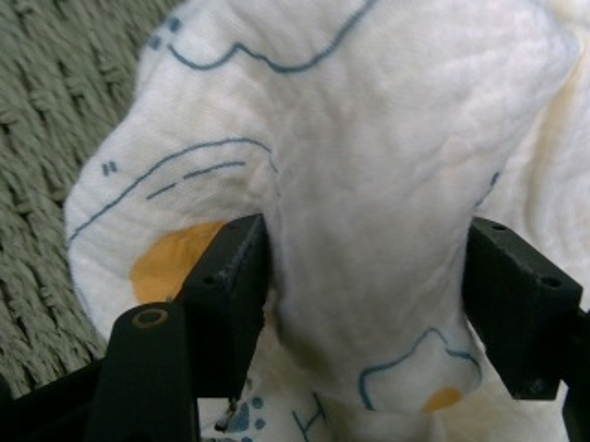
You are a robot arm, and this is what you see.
Operator: At which pixel can you see a crumpled white cloth, and how far away, in inches? Answer in JSON.
Robot: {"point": [378, 137], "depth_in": 3}
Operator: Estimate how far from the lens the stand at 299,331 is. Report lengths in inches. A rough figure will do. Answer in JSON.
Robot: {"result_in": null}
Operator: Estimate the distance from the camera to point 174,315. Report lengths in inches. A rough figure will do. Answer in JSON.
Robot: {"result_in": 3}
Operator: Distance between point 460,26 and point 179,80 please
Report lengths in inches. A rough figure will do. Answer in JSON.
Robot: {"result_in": 2}
